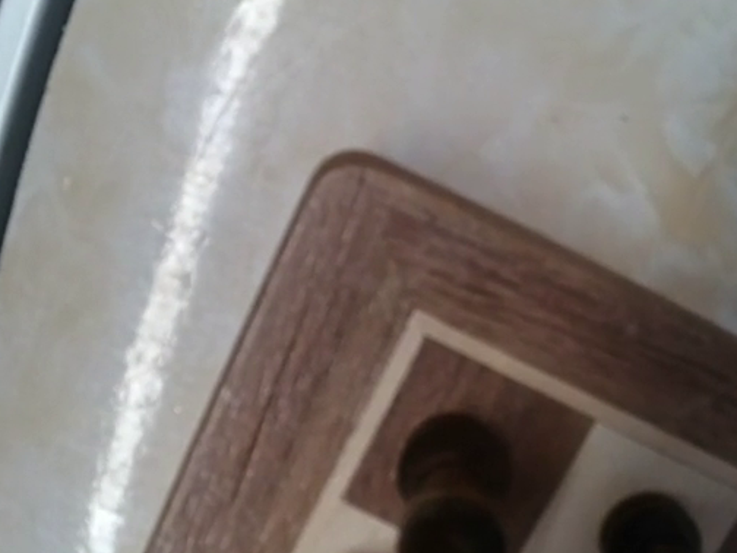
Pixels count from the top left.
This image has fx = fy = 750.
The surface at (3, 91) is how far from the camera? Round it. Don't use digits. -> fourteen centimetres
Between the surface at (465, 484) and the surface at (281, 410), how much farther out is the latter? Round it. Don't use digits. -> three centimetres
Is it the surface at (603, 325) or the surface at (575, 32) that's closer to the camera? -> the surface at (603, 325)
What's the depth to the surface at (641, 471)? Round it. Don't use digits. -> eleven centimetres
How far does the surface at (84, 404) lie from the point of view of this shot? Round it. Don't use digits. -> fifteen centimetres
What's the as-the-crow-flies distance from the surface at (281, 410) to the surface at (603, 325)? Round it. Don't use digits. -> five centimetres
